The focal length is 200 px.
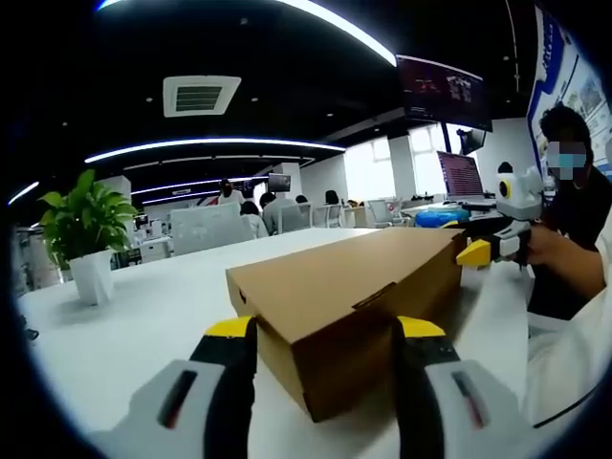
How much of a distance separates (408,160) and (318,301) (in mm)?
5236

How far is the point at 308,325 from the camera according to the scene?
3.67 inches

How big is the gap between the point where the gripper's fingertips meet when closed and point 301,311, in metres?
0.019

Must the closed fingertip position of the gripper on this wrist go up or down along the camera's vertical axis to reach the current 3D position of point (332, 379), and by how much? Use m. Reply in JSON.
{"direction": "down", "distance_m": 0.037}

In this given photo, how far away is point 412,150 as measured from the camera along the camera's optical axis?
4394 millimetres

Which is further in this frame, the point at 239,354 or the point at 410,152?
the point at 410,152

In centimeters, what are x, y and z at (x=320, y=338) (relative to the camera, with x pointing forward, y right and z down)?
(8.9, 0.0, 5.2)

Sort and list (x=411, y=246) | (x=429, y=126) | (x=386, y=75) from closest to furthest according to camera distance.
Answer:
1. (x=411, y=246)
2. (x=386, y=75)
3. (x=429, y=126)

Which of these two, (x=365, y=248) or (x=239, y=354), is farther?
(x=365, y=248)

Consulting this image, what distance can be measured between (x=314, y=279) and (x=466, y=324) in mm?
190

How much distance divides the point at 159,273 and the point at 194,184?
6.001 m

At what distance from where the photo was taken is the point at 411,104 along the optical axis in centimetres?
71.7

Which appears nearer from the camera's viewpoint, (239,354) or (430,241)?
(239,354)

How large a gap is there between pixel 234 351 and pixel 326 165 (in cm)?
630.8

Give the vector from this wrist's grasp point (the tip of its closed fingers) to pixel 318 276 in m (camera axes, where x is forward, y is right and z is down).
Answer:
(0.036, 0.001, -0.014)

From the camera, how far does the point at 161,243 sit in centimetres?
241.3

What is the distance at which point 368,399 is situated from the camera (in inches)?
4.62

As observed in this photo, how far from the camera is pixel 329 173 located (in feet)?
19.675

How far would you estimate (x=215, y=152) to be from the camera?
4.395 meters

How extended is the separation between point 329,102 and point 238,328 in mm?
3929

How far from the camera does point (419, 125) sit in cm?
406.5

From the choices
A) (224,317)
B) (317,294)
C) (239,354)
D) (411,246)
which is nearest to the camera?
(239,354)

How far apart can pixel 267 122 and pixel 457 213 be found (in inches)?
160.14

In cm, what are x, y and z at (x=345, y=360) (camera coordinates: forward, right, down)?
(10.2, 1.5, 7.6)

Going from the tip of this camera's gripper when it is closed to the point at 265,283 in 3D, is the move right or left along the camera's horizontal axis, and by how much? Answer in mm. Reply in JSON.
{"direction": "left", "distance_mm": 42}

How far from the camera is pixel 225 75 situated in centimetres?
173.9

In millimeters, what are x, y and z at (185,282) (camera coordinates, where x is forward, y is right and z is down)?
(436, -362, 134)
